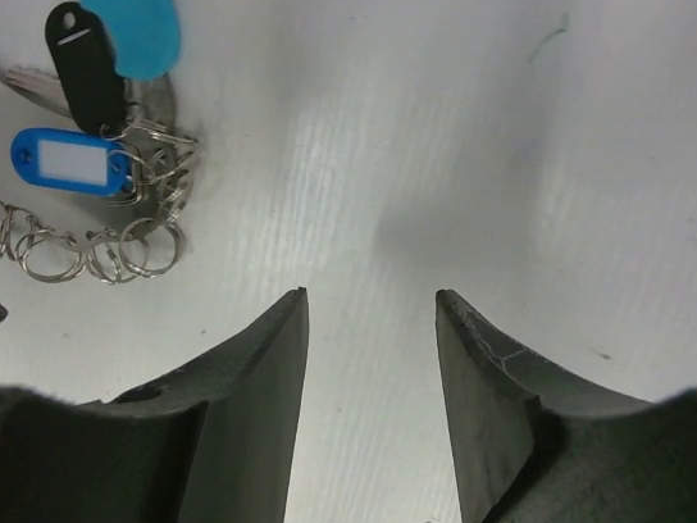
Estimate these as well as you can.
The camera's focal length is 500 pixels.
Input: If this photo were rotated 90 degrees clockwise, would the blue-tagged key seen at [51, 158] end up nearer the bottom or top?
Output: Top.
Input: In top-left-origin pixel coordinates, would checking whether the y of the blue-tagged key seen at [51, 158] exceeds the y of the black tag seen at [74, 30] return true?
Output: Yes.
